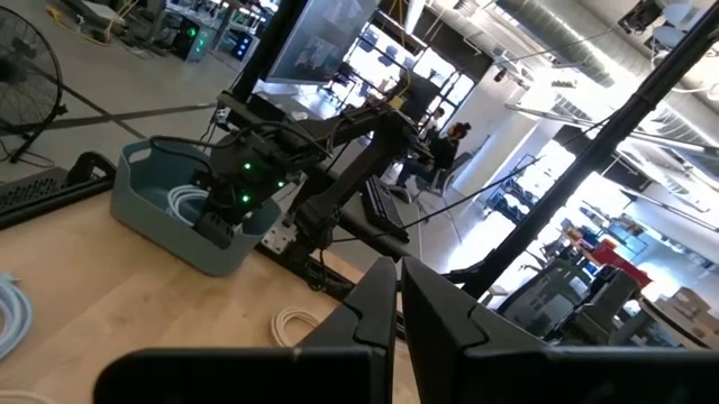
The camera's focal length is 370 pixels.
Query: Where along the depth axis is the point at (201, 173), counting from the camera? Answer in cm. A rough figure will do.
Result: Approx. 55 centimeters.
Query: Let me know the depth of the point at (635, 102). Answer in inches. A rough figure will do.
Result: Approx. 25 inches.
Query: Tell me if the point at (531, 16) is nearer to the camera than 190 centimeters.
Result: No.
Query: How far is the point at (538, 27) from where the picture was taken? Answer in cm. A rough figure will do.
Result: Approx. 388 centimeters.
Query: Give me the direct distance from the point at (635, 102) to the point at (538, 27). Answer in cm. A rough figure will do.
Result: Approx. 394 centimeters.
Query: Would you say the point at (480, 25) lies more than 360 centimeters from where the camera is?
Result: Yes.
